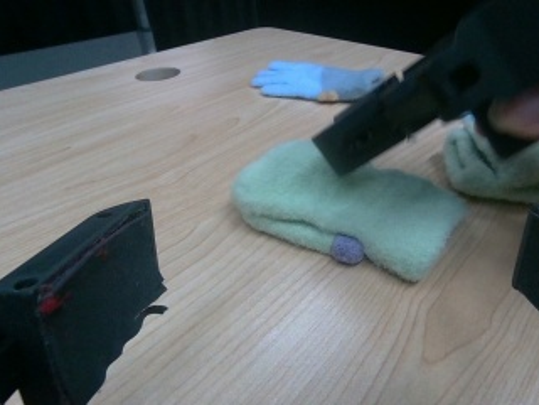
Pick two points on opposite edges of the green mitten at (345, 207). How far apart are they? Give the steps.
Physical size: about 10.5 cm
Opposite edges: (242, 173), (445, 241)
Apparent size = sqrt((445 - 242)^2 + (241 - 173)^2) = 214 px
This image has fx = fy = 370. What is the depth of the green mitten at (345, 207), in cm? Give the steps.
Distance = focal length * physical size / apparent size = 370 * 10.5 / 214 = 18.2 cm
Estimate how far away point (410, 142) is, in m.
0.274
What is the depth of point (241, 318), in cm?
15.3
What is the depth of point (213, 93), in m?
0.363
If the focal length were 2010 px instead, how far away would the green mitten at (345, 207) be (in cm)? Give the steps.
Distance = focal length * physical size / apparent size = 2010 * 10.5 / 214 = 98.6 cm
